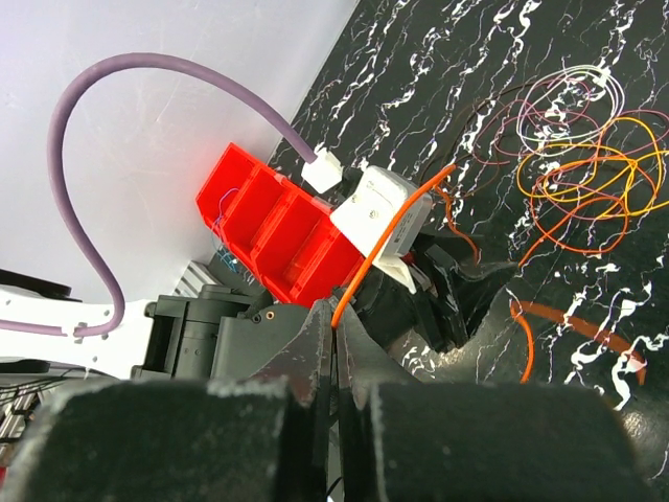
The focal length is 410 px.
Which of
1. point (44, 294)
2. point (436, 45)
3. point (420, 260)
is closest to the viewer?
point (420, 260)

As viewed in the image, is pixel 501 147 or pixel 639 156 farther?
pixel 501 147

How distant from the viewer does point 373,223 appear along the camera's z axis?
229 millimetres

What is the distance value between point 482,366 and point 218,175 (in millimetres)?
616

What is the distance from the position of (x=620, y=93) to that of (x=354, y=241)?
1.611ft

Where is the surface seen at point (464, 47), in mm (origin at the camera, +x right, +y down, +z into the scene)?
(209, -344, 673)

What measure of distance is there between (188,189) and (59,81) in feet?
0.934

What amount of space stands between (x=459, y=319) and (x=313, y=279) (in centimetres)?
34.9

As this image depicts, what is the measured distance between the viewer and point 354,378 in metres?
0.079

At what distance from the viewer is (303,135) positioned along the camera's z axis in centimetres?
83.2

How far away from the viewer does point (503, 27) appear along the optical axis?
0.642 meters

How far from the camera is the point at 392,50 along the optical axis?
2.498ft

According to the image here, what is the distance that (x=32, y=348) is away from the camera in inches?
12.30

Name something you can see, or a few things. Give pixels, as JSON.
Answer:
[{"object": "orange cable", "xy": [385, 238]}]

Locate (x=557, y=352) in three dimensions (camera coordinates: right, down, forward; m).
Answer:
(0.256, 0.114, 0.475)

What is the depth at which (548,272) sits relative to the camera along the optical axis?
0.506m

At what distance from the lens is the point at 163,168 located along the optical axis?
79.1 centimetres

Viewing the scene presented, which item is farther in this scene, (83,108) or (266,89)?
(266,89)
